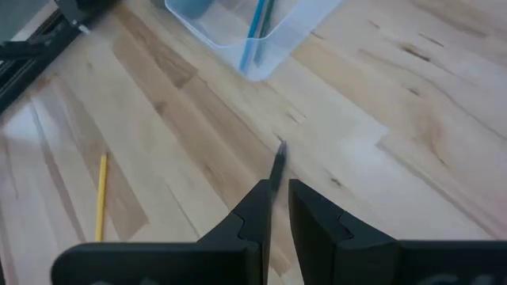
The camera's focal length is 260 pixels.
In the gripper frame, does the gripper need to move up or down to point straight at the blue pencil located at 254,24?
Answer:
Up.
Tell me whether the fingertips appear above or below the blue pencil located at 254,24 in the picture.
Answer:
Below.
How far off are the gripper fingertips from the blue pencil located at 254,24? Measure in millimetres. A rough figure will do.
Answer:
286mm.
